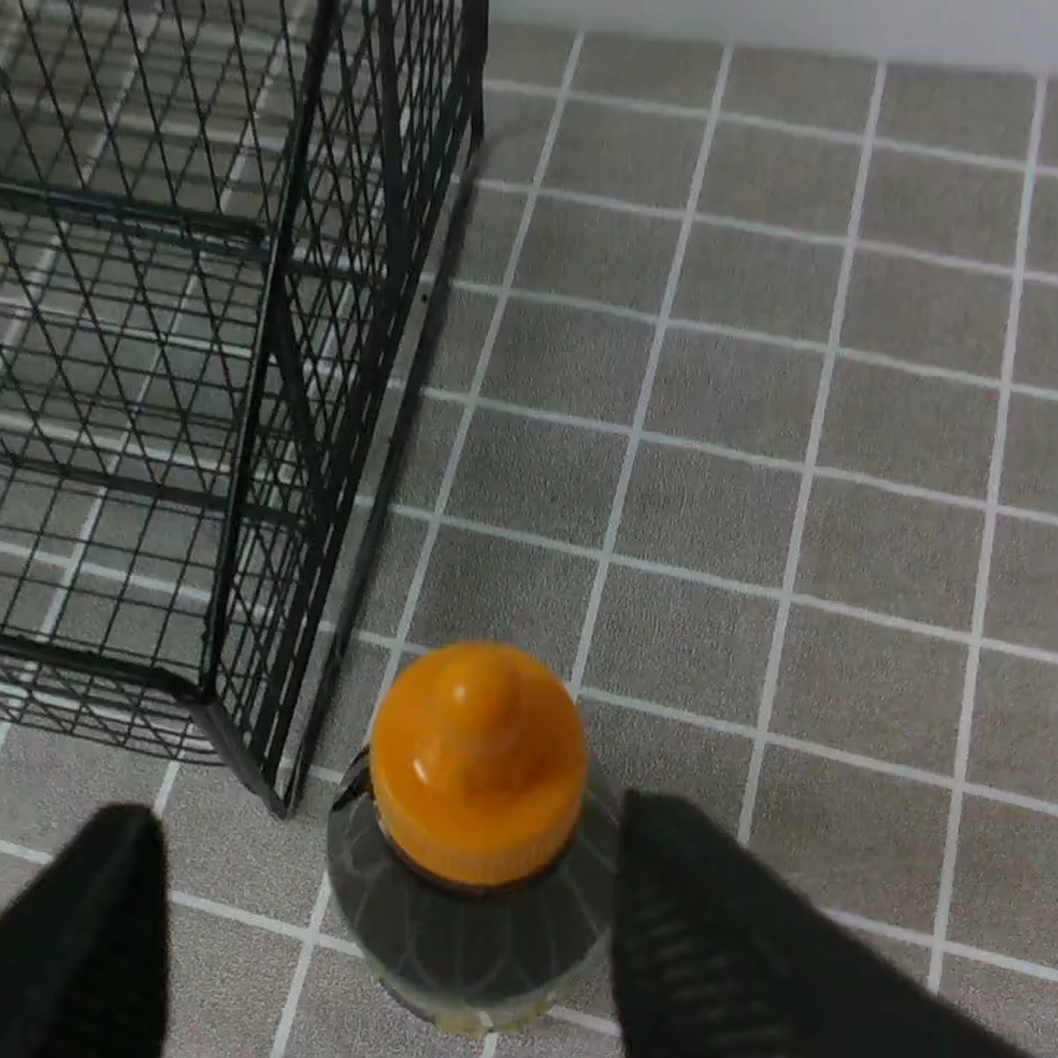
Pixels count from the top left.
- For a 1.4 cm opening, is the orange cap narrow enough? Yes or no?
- no
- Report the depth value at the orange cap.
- 17.8 cm
